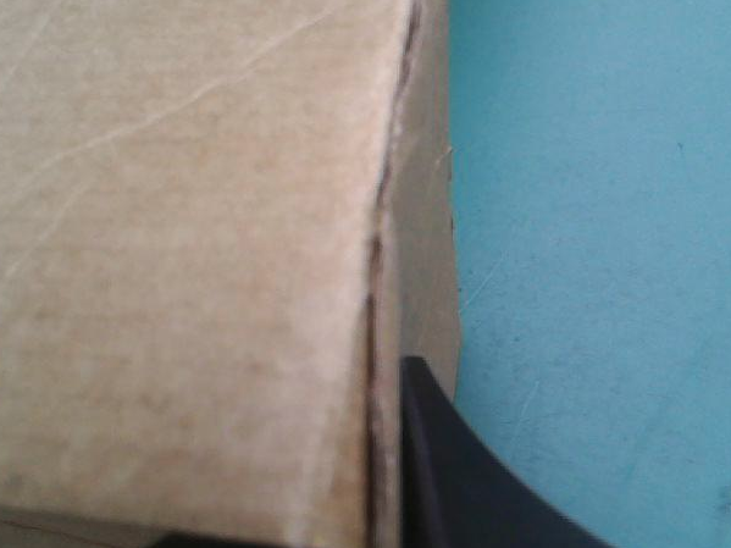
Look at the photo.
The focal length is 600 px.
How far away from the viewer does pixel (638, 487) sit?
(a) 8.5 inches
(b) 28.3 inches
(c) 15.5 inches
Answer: (a)
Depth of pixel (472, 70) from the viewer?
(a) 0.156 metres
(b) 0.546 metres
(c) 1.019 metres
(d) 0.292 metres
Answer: (d)
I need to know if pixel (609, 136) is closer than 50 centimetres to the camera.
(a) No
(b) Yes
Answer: (b)
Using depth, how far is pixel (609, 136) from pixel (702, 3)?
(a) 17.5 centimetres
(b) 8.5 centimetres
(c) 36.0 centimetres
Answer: (b)
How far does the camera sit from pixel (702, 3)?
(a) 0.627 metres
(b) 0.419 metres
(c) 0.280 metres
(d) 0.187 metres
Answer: (c)
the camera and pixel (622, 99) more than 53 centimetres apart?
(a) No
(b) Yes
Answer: (a)
